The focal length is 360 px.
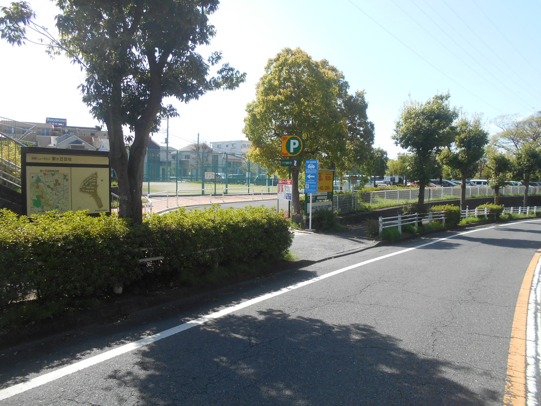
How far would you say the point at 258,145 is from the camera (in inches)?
645

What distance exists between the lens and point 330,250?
1146cm

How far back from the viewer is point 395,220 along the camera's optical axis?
55.9 feet

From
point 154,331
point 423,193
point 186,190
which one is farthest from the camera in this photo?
point 186,190

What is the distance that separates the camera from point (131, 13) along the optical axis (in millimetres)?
6664

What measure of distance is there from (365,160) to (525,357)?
56.0 feet

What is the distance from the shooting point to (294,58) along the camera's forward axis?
1541 centimetres

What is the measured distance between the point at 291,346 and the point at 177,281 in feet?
8.90

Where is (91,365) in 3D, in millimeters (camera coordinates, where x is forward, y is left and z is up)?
(3752, 1862, -1693)

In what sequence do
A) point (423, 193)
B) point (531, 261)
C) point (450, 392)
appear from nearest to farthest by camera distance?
point (450, 392), point (531, 261), point (423, 193)

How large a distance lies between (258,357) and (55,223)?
3.30m

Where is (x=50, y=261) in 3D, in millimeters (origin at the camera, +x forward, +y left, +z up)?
(4469, 2731, -724)

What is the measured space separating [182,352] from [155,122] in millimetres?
5300

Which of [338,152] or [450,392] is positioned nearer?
[450,392]

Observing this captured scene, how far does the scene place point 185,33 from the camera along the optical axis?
6859mm

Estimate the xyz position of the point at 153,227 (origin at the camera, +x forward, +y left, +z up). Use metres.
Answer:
(5.93, 1.92, -0.41)

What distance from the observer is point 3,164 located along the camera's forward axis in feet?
33.7

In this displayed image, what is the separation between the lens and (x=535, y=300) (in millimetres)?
6766

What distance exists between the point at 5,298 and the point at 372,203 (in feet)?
71.1

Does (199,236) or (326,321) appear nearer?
(326,321)

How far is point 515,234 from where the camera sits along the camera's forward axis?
62.0 feet

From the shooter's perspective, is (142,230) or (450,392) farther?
(142,230)

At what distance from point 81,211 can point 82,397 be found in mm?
3321
